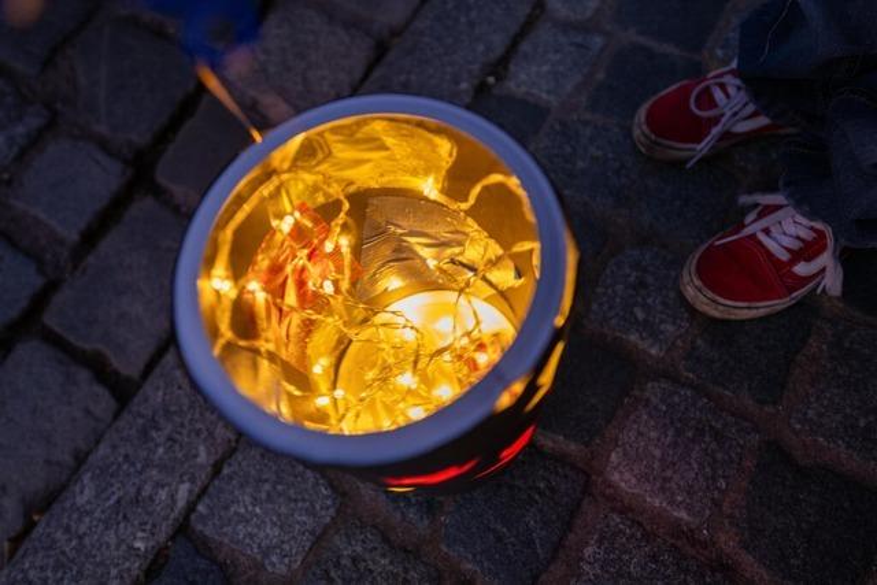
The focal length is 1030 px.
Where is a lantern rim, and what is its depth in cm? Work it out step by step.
Location: (444, 415)
Edges: (203, 391), (557, 199)
Size in pixels = √((557 - 203)² + (391 - 199)²) = 403 px
Real size ≈ 25.7 cm
Depth = focal length · real size / size in pixels = 1030 · 25.7 / 403 = 65.7 cm
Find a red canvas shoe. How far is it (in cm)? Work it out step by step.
Location: (762, 263)
Edges: (683, 292), (833, 239)
Size in pixels = √((833 - 683)² + (292 - 239)²) = 159 px
Real size ≈ 14.6 cm
Depth = focal length · real size / size in pixels = 1030 · 14.6 / 159 = 94.6 cm
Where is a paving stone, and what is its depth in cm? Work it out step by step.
Location: (122, 291)
Edges: (95, 351), (161, 206)
Size in pixels = √((161 - 95)² + (351 - 206)²) = 159 px
Real size ≈ 15.9 cm
Depth = focal length · real size / size in pixels = 1030 · 15.9 / 159 = 103.0 cm
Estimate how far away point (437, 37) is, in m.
1.10
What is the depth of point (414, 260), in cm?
85.8
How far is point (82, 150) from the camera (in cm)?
109.3
